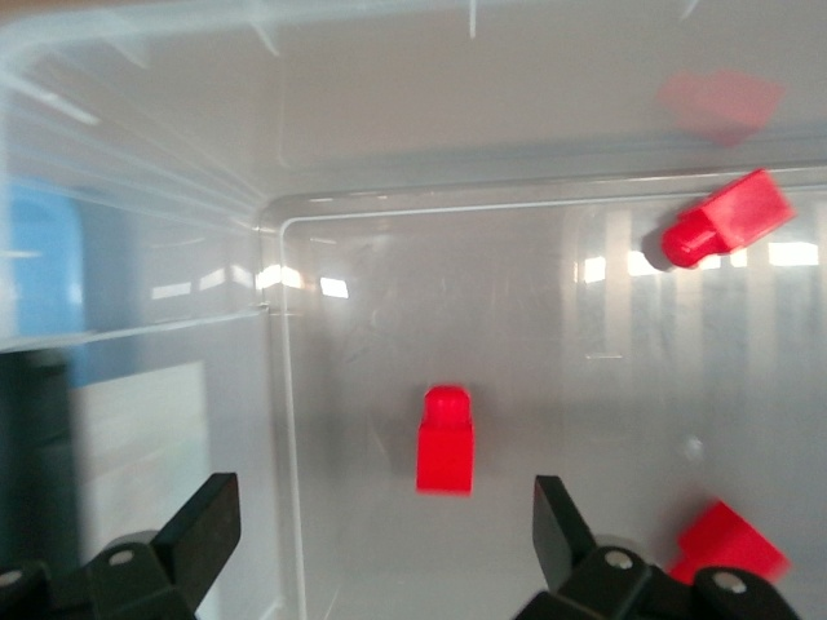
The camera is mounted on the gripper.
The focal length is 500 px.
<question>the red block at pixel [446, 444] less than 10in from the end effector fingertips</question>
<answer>yep</answer>
